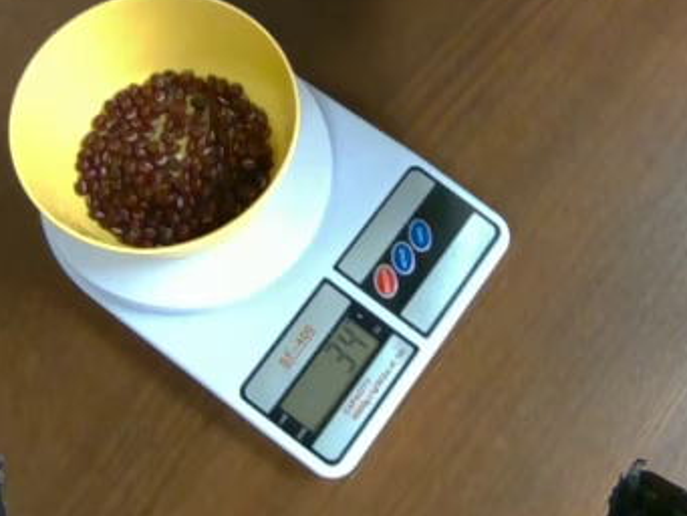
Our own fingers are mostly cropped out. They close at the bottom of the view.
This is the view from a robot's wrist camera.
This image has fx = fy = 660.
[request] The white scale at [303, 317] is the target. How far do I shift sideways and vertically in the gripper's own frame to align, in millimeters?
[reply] left: 6; down: 84
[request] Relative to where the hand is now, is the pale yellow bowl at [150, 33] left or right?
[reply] left
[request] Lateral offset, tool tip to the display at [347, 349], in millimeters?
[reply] right: 15
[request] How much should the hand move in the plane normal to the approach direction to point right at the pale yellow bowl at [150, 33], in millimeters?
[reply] left: 76; up: 38
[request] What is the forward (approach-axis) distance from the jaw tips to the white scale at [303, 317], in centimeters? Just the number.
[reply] 19.6
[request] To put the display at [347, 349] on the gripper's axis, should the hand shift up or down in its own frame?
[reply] down
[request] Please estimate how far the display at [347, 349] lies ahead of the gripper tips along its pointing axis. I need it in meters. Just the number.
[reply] 0.188
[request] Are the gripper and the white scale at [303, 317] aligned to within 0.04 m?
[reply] no
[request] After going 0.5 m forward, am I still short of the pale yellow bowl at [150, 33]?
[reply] no
